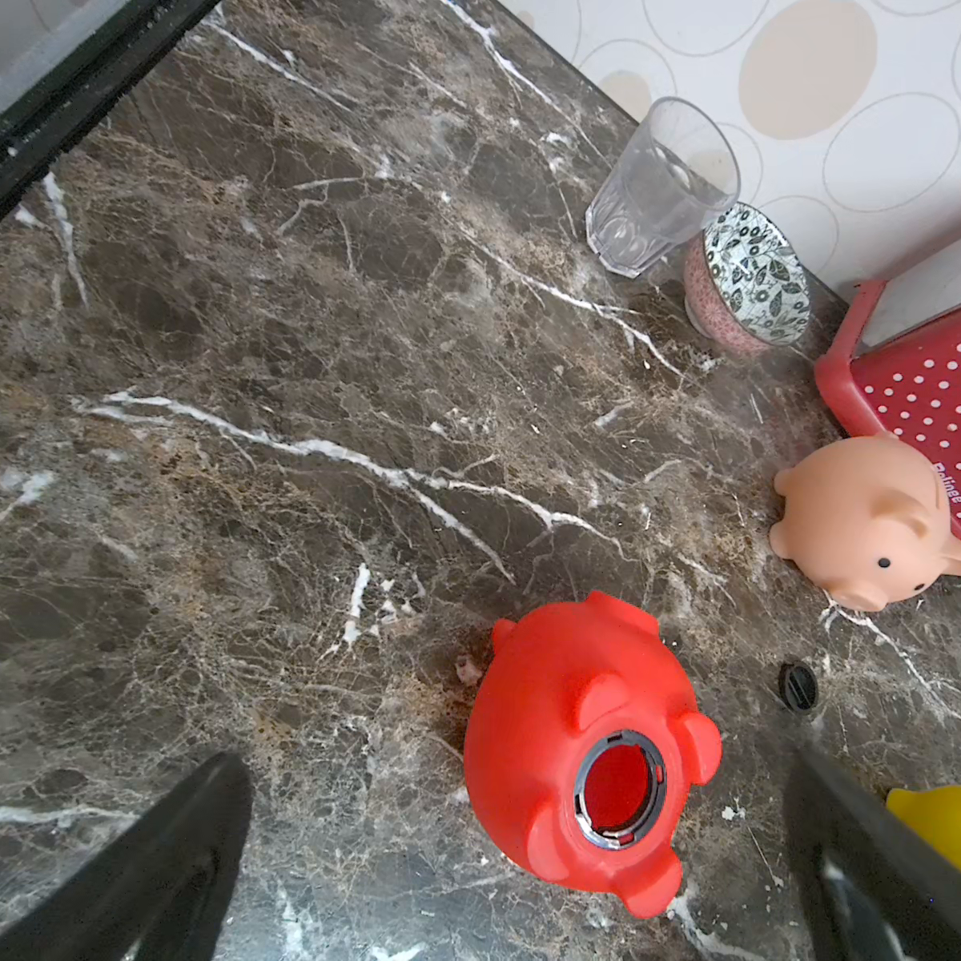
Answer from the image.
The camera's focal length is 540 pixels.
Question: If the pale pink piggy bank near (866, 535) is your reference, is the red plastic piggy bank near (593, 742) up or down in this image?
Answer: down

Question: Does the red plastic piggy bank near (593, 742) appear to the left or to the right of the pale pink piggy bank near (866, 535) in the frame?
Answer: left

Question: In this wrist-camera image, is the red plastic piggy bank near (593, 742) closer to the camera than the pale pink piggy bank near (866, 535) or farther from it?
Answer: closer

